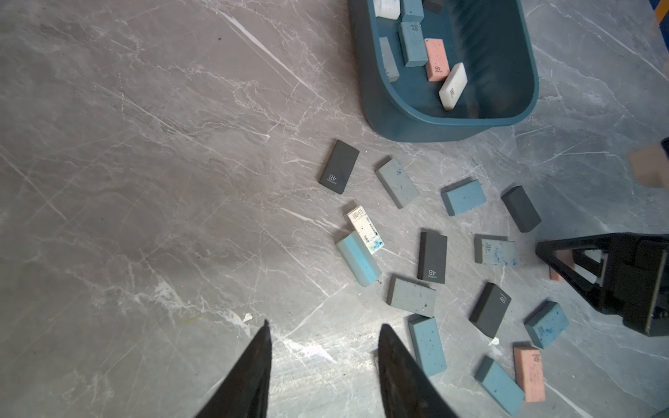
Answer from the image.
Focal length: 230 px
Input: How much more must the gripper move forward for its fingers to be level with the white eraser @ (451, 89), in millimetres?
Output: 219
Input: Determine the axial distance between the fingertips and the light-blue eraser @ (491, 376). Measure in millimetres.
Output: 69
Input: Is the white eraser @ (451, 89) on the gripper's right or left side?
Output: right
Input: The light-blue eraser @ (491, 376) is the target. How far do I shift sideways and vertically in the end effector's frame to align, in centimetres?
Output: 15.8 right; 15.2 down
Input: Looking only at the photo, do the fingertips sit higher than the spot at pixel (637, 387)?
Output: Yes
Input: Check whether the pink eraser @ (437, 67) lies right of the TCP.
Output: Yes
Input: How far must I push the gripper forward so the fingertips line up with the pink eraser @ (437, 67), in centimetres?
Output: 24.0
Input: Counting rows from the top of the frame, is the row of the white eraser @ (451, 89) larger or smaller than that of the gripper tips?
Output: Smaller
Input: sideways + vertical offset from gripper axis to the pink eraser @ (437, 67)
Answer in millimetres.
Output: 125 right; 99 up
